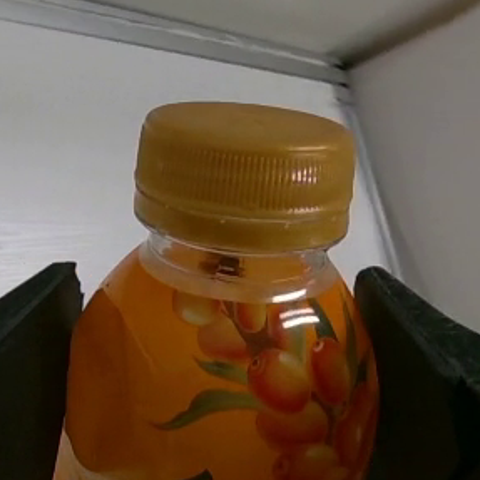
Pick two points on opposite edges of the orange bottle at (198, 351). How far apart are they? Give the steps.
True size: about 5.6 cm
Edge pixels: (72, 351), (370, 351)
Size in the image = 370 - 72 = 298 px
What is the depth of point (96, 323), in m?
0.121
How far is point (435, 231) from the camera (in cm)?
89.1
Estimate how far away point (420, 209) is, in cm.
90.6
